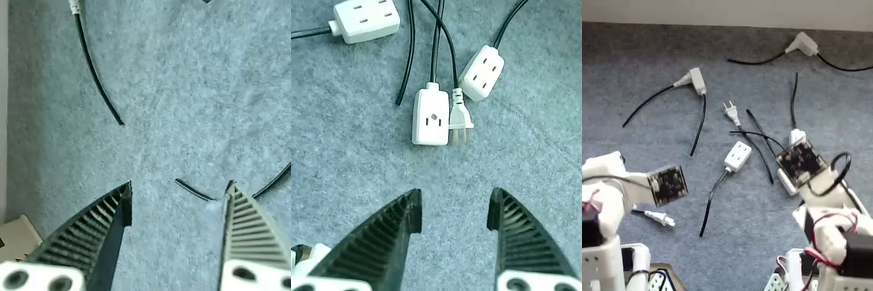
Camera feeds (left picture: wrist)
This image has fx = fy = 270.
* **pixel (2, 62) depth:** 42.1 centimeters
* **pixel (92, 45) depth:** 29.2 centimeters
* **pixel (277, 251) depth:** 8.2 centimeters
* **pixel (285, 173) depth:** 18.8 centimeters
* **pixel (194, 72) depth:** 22.0 centimeters
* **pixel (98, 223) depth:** 10.0 centimeters
